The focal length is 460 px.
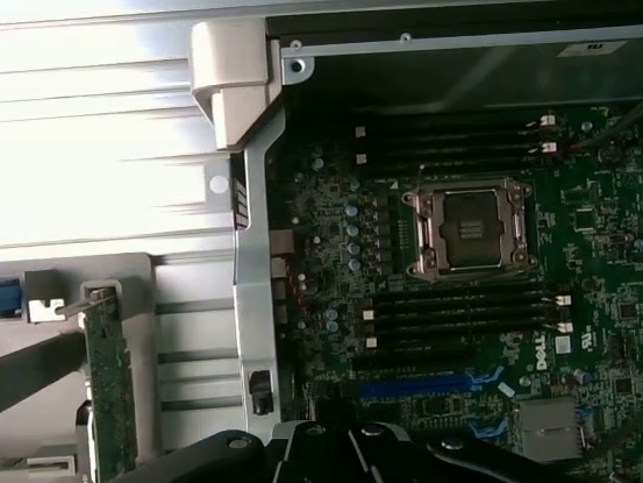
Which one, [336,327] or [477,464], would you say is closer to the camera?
[477,464]

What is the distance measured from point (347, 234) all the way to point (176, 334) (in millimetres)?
159

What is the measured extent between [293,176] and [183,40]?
0.147 metres

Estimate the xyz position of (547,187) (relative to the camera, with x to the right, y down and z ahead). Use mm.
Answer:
(176, -42, 364)

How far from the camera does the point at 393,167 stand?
356 millimetres

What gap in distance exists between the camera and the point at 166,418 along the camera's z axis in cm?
36.4

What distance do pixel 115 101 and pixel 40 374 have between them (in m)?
0.215

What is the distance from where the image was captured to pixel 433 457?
0.093 meters

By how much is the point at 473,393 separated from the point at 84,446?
28.0 cm

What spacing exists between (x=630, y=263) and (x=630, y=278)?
0.012m

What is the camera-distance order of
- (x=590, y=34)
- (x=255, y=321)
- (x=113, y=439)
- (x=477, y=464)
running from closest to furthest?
(x=477, y=464), (x=255, y=321), (x=590, y=34), (x=113, y=439)

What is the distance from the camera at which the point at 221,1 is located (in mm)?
366

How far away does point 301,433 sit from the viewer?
10.4 centimetres

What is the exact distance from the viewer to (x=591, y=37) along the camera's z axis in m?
0.235

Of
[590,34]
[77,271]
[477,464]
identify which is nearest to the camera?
[477,464]

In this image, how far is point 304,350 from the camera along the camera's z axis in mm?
352

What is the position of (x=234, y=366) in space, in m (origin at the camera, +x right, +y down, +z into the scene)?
(-0.071, 0.101, 0.367)

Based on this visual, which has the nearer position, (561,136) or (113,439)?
(113,439)

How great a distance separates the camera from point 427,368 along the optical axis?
0.357 metres

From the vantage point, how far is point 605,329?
0.366 metres

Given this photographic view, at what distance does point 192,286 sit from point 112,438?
0.400ft

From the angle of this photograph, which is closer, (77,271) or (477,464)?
(477,464)

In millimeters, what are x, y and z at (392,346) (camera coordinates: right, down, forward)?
(54, 80, 355)
